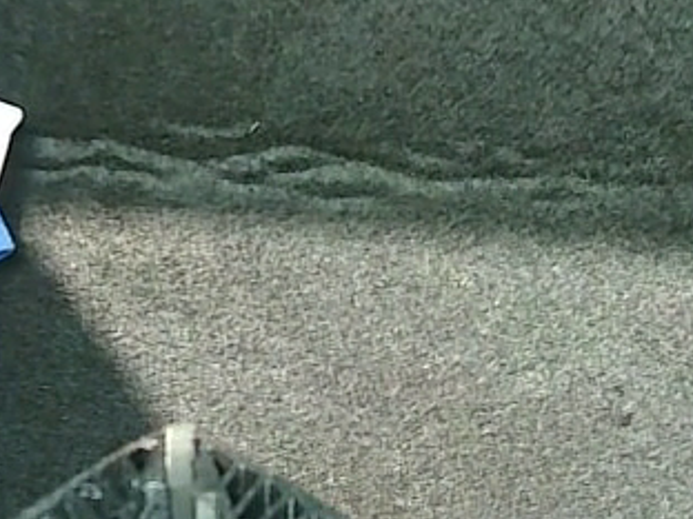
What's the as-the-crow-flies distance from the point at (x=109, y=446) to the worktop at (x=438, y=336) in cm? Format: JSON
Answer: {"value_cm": 8.3}
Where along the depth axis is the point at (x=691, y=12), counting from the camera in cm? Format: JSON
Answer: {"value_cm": 23.2}
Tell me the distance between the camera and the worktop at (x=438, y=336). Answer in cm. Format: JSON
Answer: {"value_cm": 23.8}
